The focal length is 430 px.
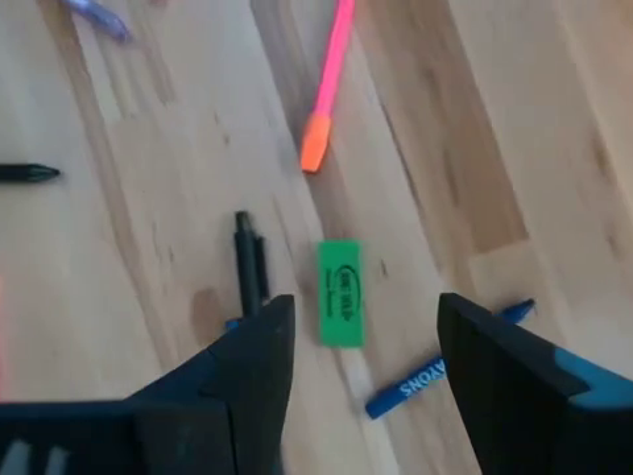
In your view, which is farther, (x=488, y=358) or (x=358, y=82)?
(x=358, y=82)

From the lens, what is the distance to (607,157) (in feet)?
0.603

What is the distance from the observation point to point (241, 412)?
0.204 feet

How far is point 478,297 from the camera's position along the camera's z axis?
0.621 ft

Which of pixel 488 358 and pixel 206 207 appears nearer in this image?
pixel 488 358

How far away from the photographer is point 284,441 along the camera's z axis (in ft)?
0.650

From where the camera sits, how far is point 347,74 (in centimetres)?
20.0

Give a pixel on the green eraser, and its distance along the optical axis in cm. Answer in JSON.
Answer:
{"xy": [340, 290], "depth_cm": 19.2}

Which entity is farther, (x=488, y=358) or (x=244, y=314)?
(x=244, y=314)

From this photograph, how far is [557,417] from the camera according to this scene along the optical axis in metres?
0.059

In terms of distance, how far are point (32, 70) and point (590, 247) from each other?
0.283 meters

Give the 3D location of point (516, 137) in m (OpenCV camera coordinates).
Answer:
(0.090, -0.045, 0.189)

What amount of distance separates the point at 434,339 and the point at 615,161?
11.3cm

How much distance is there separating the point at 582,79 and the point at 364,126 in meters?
0.100

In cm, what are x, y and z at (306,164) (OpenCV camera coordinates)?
(-0.4, -3.3, 19.5)

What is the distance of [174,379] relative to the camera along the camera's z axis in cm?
6.4

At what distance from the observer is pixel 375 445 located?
193mm
